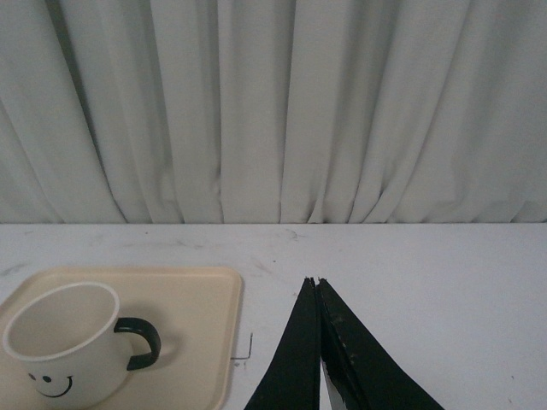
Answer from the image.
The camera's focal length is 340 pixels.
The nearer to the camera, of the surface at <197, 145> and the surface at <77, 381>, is the surface at <77, 381>.
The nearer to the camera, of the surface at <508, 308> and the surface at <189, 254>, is the surface at <508, 308>.
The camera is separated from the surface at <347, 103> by 20 inches.
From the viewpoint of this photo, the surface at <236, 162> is 21 inches away.
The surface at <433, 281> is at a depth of 20 inches.
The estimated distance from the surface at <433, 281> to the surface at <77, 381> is 18 inches.
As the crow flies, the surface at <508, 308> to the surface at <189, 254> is 18 inches.
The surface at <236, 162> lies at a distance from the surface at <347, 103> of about 7 inches.
